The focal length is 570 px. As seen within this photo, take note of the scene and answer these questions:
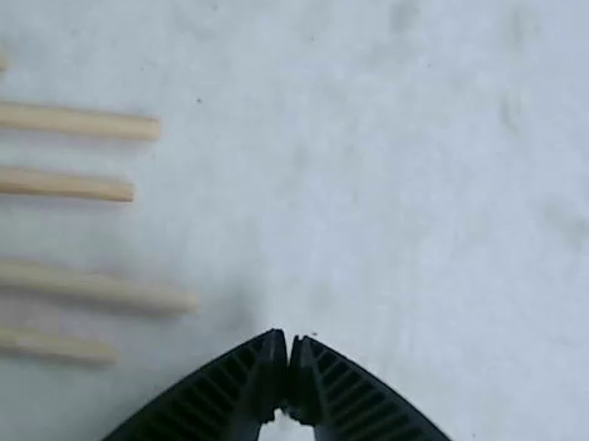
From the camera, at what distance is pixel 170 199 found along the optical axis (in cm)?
14.3

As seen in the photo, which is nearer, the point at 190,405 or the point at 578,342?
the point at 190,405

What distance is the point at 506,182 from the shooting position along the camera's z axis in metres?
0.173

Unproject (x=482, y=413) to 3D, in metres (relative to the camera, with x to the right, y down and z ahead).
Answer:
(0.053, 0.055, 0.161)

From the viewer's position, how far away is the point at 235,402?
10.4 cm

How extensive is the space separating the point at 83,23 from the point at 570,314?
6.19 inches

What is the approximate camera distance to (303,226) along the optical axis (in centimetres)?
15.3

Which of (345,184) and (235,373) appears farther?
(345,184)

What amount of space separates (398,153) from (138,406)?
0.096 meters

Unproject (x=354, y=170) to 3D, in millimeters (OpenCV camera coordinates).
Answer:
(17, -14, 159)

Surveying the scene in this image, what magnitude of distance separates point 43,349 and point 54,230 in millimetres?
28

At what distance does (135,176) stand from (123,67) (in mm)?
27

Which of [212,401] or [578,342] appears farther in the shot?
[578,342]

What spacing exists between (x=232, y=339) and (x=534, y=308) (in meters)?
0.090

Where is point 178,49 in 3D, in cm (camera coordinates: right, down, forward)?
(-2.9, -4.3, 14.6)

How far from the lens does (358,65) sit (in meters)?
0.161

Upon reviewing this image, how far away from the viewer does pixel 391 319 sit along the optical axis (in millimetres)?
159

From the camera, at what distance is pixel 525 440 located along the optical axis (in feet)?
0.538

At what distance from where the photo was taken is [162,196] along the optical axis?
143 millimetres

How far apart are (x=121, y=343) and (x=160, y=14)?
0.082 m

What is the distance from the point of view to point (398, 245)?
16.1 centimetres
